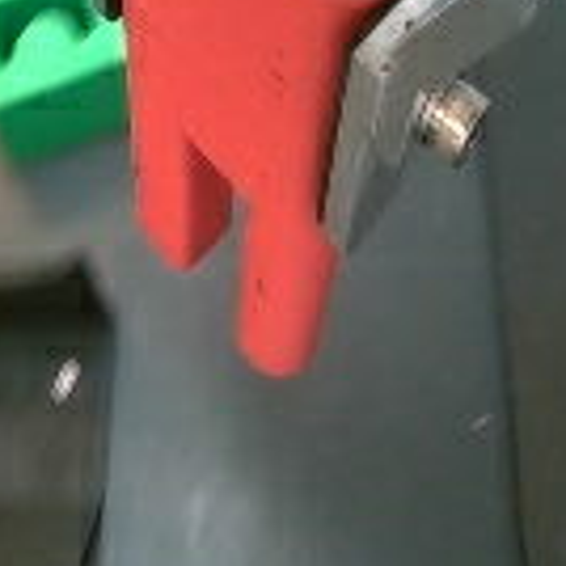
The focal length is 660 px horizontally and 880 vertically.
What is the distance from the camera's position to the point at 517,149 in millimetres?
369

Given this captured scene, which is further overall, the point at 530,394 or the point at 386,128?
the point at 530,394

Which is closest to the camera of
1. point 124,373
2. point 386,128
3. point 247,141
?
point 386,128

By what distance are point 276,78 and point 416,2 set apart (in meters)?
0.027

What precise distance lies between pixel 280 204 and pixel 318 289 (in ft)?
0.085

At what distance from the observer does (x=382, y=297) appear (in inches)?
14.51

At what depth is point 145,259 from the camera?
37.3cm

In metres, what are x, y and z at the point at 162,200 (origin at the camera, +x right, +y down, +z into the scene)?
(-0.032, -0.016, 0.172)

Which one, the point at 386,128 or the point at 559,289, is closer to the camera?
the point at 386,128

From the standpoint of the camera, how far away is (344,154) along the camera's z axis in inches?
4.62

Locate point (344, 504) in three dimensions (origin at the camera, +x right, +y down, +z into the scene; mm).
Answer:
(29, 82, 340)

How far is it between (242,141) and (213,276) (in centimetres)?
24.0

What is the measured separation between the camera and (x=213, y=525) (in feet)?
1.103

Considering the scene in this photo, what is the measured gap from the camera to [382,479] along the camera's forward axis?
0.343 m

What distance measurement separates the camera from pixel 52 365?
0.349m

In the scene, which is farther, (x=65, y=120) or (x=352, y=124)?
(x=65, y=120)

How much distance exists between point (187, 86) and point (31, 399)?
0.248 m

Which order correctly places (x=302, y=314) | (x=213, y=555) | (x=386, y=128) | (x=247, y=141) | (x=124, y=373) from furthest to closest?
(x=124, y=373) > (x=213, y=555) > (x=302, y=314) > (x=247, y=141) > (x=386, y=128)

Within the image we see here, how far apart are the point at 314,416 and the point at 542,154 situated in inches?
6.16

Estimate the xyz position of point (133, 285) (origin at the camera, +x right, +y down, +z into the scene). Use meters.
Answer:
(-0.085, 0.001, 0.370)

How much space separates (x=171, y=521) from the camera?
33.6cm

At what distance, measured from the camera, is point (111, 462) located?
13.51 inches

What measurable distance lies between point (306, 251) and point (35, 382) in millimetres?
248
